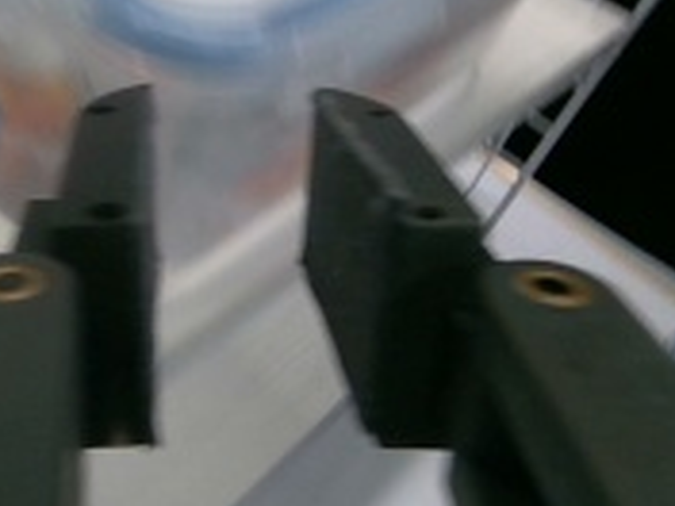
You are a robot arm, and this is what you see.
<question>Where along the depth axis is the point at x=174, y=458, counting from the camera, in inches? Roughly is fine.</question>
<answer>Close to 14 inches.</answer>
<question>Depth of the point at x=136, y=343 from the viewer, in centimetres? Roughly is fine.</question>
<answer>The point at x=136, y=343 sits about 8 centimetres away.</answer>
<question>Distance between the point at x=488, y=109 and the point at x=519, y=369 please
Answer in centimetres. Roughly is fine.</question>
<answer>About 21 centimetres.</answer>
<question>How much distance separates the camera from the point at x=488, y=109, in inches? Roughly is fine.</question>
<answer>About 10 inches from the camera.</answer>
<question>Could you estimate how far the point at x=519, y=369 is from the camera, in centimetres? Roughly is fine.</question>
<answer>I'd say 7 centimetres.</answer>
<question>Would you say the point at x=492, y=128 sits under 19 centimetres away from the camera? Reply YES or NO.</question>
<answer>NO</answer>
